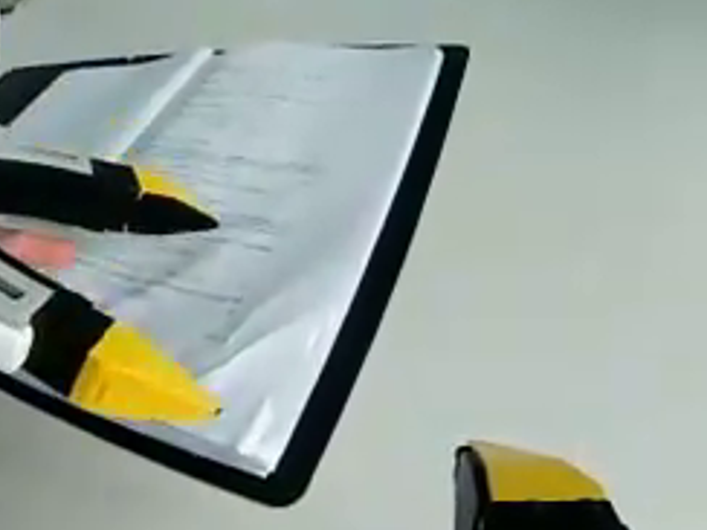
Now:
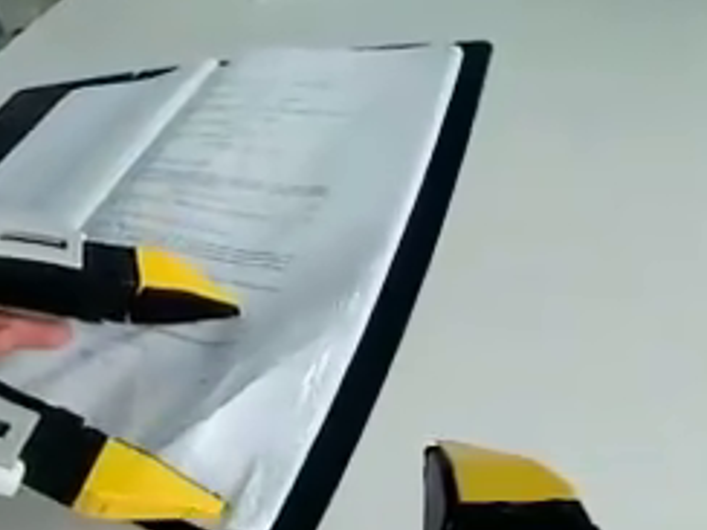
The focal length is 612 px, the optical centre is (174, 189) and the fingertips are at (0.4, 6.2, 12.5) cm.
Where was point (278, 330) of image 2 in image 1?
[276, 289]
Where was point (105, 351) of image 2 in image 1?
[116, 297]
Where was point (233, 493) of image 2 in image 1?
[242, 429]
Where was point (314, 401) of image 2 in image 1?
[313, 355]
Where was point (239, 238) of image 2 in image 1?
[237, 207]
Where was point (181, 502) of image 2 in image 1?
[185, 396]
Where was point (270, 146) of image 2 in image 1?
[265, 128]
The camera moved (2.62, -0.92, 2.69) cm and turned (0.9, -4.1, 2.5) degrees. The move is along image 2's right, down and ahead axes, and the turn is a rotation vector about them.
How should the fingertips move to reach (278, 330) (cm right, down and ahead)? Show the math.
In image 1: (276, 289)
Lens distortion: small
Corrected for the turn = (276, 289) rotated by (-0.9, 4.1, -2.5) degrees = (327, 295)
Disparity in x = 327 − 278 = 49 px
Pixels from centre = 327 − 174 = 153 px
Depth = (focal length × move right − pixels from centre × move ahead) ÷ disparity = (612 × 2.62 − 153 × 2.69) ÷ 49 = (1603.44 − 411.57) ÷ 49 = 1191.87 ÷ 49 = 24.3 cm
Right of the camera ≈ 4.2 cm
Down from the camera ≈ 5.8 cm
Offset = (right, down, depth) − fingertips = (4.2, 5.8, 24.3) − (0.4, 6.2, 12.5) = (3.8, -0.4, 11.8) cm
Would closing now pinch that exact spot? no
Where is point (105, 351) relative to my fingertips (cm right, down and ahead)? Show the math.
In image 1: (116, 297)
Lens distortion: small
Corrected for the turn = (116, 297) rotated by (-0.9, 4.1, -2.5) degrees = (165, 308)
Disparity in x = 165 − 105 = 60 px
Pixels from centre = 165 − 174 = -9 px
Depth = (focal length × move right − pixels from centre × move ahead) ÷ disparity = (612 × 2.62 − (-9) × 2.69) ÷ 60 = (1603.44 − (-24.21)) ÷ 60 = 1627.65 ÷ 60 = 27.1 cm
Right of the camera ≈ -3.1 cm
Down from the camera ≈ 7.4 cm
Offset = (right, down, depth) − fingertips = (-3.1, 7.4, 27.1) − (0.4, 6.2, 12.5) = (-3.5, 1.2, 14.6) cm
Would closing now pinch that exact spot? no
